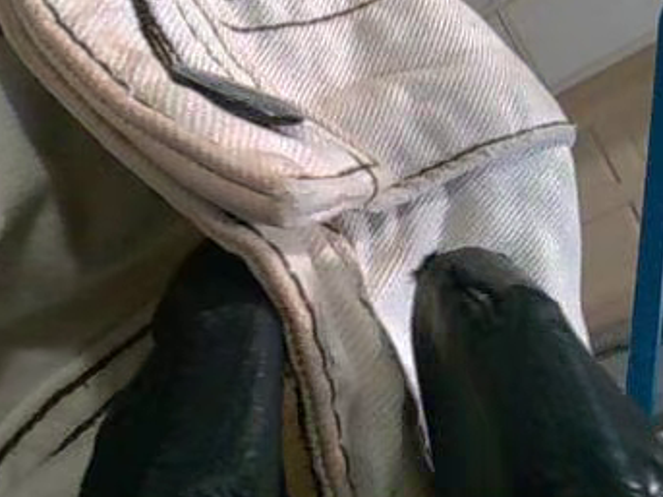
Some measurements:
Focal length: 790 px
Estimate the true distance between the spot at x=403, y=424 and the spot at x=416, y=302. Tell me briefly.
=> Best guess: 15 mm.
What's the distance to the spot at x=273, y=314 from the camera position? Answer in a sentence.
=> It's 79 mm away.
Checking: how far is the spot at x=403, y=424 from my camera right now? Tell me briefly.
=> Roughly 85 mm.
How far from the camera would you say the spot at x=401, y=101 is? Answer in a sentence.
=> It's roughly 124 mm from the lens.
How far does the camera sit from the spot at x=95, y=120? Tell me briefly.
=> Roughly 83 mm from the viewpoint.
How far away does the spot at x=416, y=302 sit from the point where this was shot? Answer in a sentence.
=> It's about 92 mm away.
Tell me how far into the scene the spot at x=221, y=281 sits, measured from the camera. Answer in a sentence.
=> It's roughly 80 mm from the lens.
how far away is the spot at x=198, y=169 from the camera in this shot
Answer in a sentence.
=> I'd say 80 mm.
